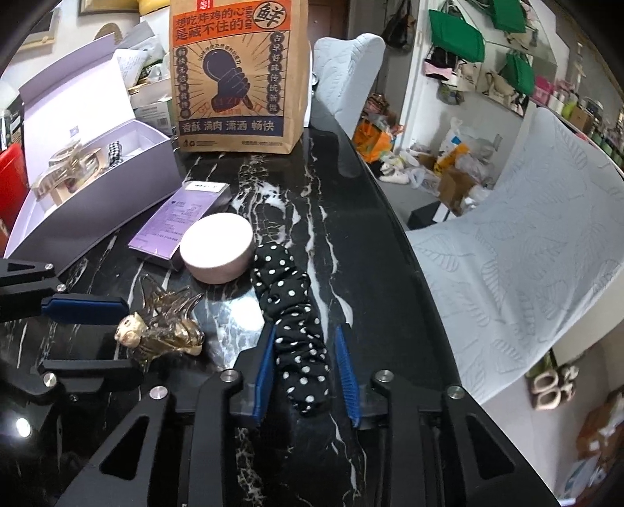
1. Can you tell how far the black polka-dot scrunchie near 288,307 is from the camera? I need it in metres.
I'd estimate 0.13 m.
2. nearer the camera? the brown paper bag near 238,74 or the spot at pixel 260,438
The spot at pixel 260,438 is the nearer one.
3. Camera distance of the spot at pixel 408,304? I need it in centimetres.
15 cm from the camera.
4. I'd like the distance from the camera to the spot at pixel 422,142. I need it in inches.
It's 66 in away.
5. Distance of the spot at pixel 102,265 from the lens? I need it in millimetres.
Close to 154 mm.
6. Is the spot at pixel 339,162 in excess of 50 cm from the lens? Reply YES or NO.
NO
